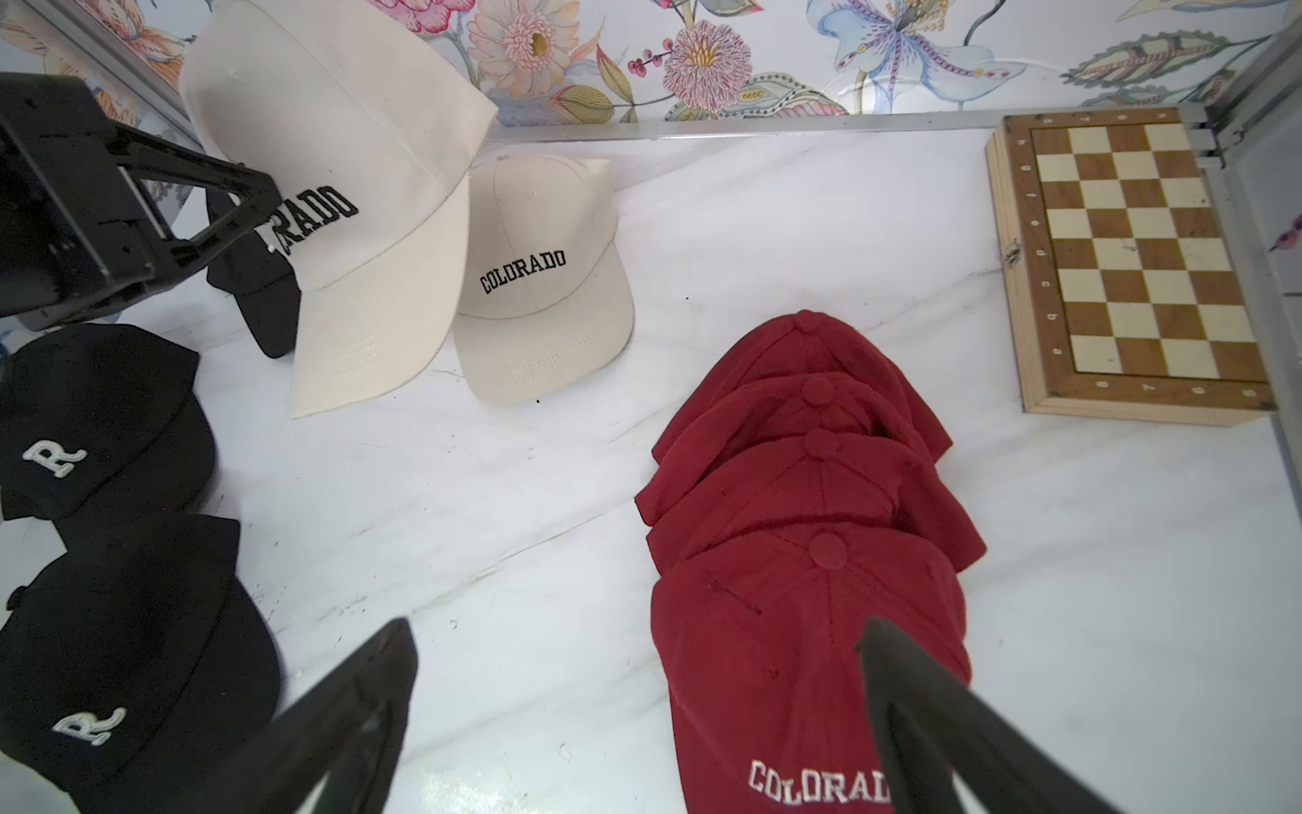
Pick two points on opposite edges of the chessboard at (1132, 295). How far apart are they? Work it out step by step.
Real span ≈ 24.3 cm
Edges: (1104, 110), (1151, 419)
Span in the image = √((1151 − 1104)² + (419 − 110)²) = 313 px
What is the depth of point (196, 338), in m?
0.52
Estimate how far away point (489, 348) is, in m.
0.41
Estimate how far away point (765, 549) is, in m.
0.22
